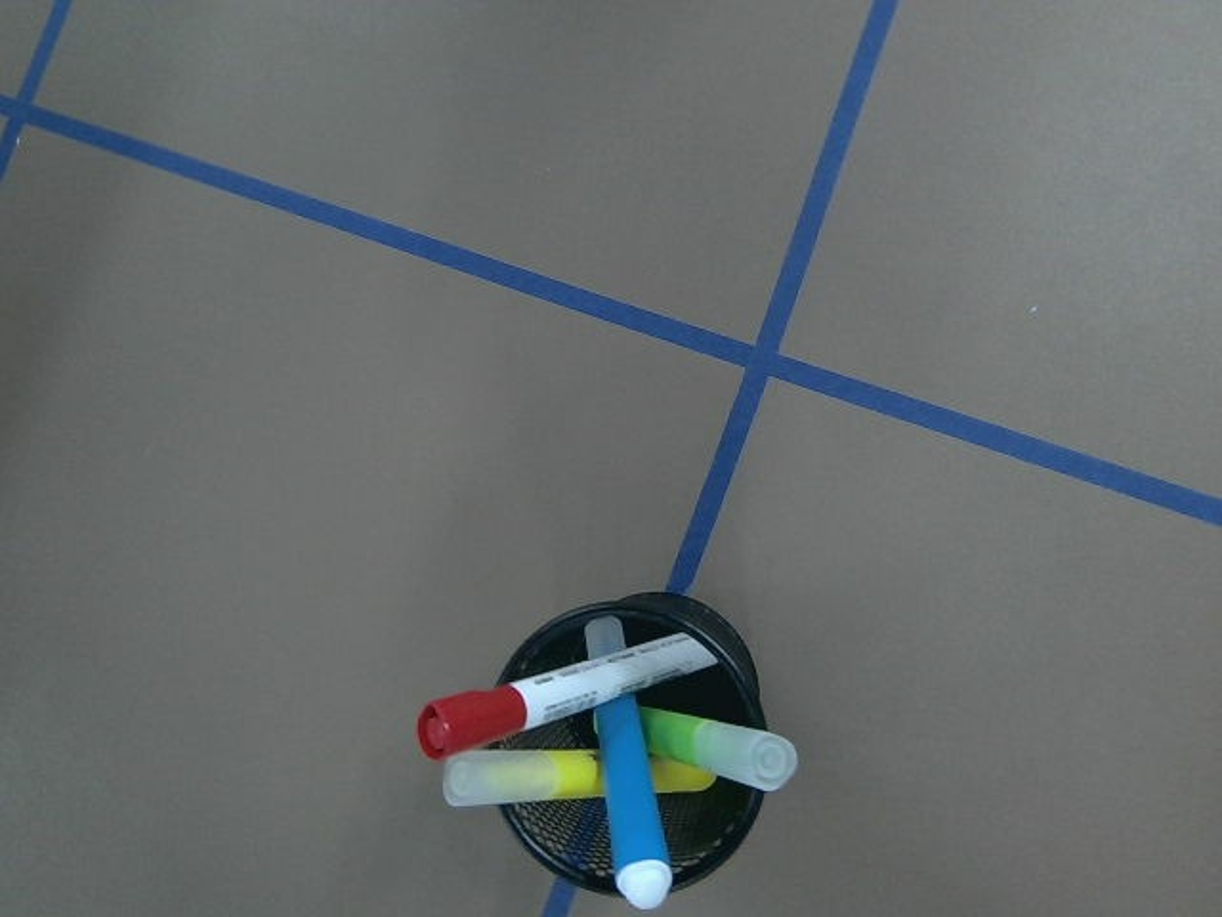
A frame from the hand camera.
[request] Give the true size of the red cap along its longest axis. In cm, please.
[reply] 2.8 centimeters.
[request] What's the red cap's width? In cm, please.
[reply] 1.3 centimeters.
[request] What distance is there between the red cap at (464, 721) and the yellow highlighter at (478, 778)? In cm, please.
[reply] 2.7 centimeters.
